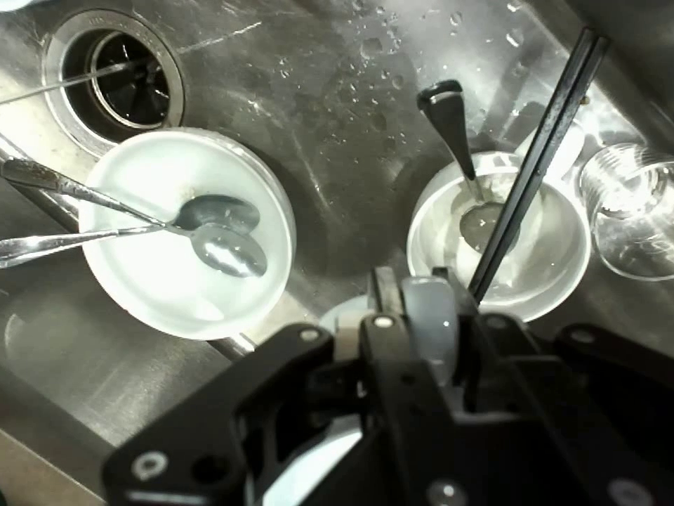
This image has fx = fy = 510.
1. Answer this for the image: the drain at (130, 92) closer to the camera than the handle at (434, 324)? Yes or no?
no
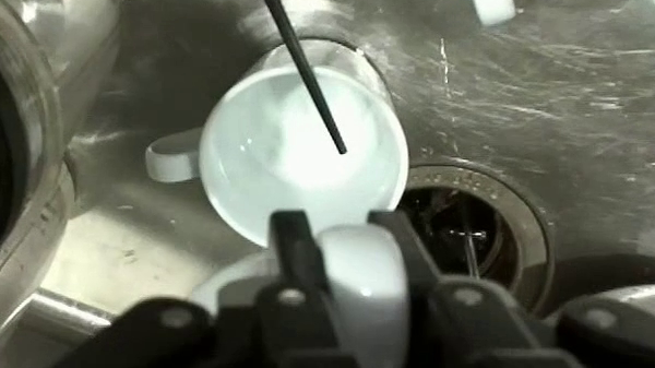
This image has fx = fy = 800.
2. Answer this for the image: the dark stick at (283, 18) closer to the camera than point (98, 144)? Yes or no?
yes
